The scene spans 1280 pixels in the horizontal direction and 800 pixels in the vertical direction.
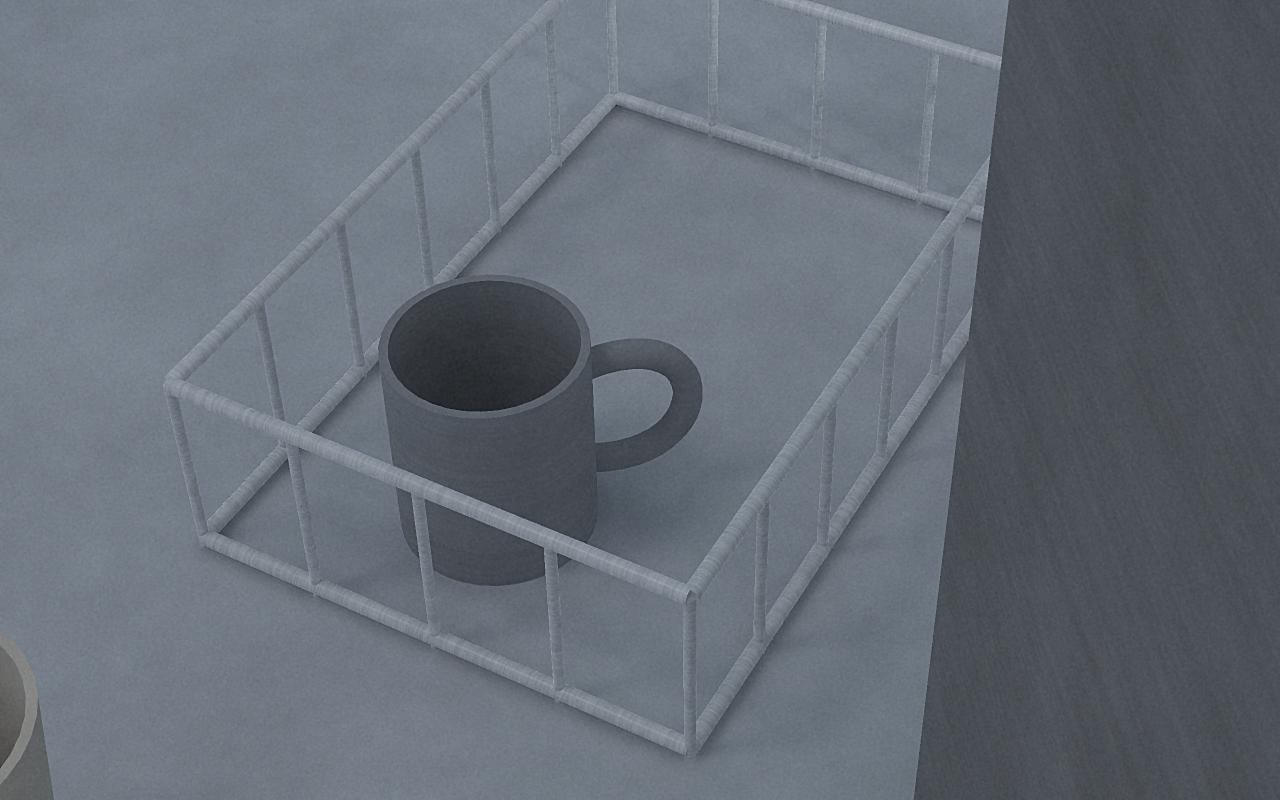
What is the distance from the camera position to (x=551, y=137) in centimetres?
86.5

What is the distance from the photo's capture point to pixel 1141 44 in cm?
35.4

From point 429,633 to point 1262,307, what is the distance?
0.421m

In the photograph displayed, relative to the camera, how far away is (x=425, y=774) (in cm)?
66.2

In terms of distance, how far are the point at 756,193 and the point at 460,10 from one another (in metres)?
0.180

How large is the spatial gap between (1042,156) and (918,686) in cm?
29.8

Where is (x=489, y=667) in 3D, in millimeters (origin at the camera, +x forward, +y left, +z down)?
(686, 47, 84)

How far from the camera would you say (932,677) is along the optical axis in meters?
0.572

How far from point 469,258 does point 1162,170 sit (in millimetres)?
501

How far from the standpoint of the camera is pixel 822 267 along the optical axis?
2.716 ft

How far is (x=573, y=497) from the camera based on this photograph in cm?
70.6

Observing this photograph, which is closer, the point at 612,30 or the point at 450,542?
the point at 450,542

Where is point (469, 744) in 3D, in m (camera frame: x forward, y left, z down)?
(0.670, 0.052, 0.105)

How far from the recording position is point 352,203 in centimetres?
73.9

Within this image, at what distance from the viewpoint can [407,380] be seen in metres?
0.714

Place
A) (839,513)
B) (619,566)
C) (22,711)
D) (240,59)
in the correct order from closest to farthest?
(22,711) → (619,566) → (839,513) → (240,59)

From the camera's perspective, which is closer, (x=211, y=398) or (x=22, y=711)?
(x=22, y=711)
